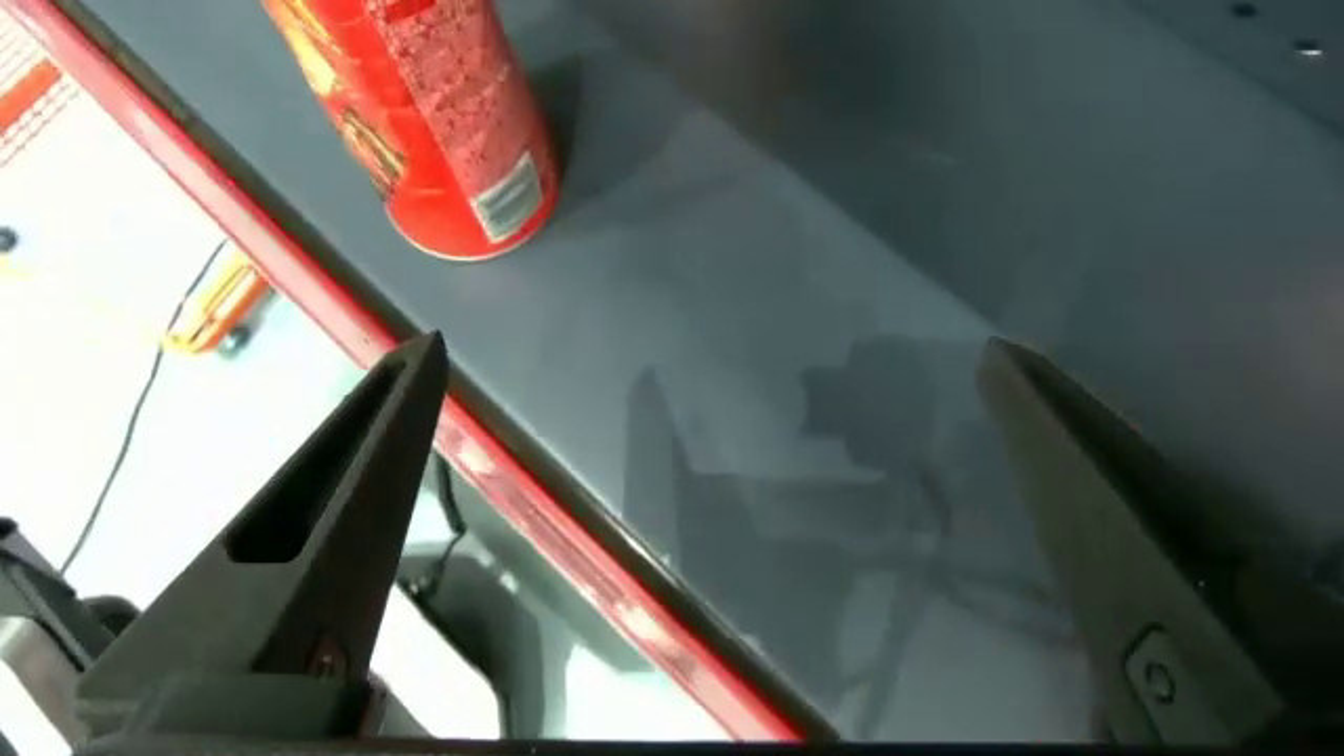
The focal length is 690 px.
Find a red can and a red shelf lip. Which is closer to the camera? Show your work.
Red can: pixel (412, 72), depth ≈ 17.3 cm
Red shelf lip: pixel (626, 605), depth ≈ 23.3 cm
Compare the depths: 17.3 < 23.3
Closer: red can
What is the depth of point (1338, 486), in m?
0.233
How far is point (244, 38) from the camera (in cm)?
28.7
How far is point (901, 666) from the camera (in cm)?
22.0
